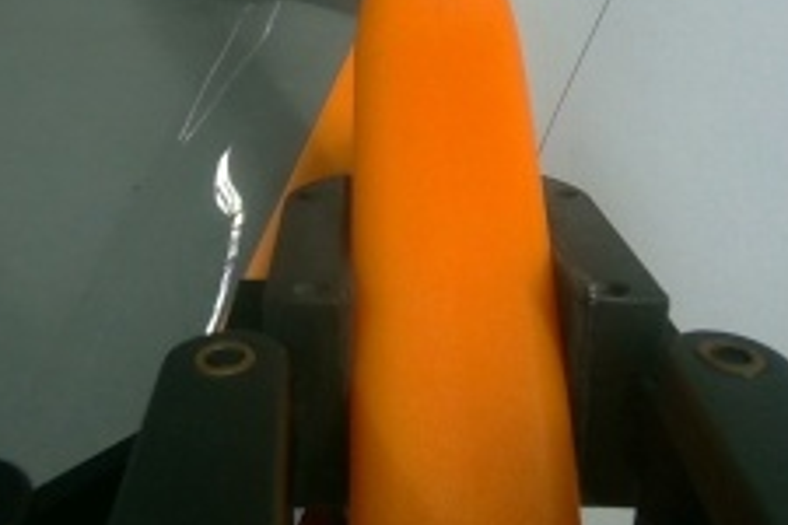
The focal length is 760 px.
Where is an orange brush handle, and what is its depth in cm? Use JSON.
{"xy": [464, 505], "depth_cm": 7.1}
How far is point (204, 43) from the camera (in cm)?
17.2
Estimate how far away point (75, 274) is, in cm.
14.5
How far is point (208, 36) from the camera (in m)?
0.17
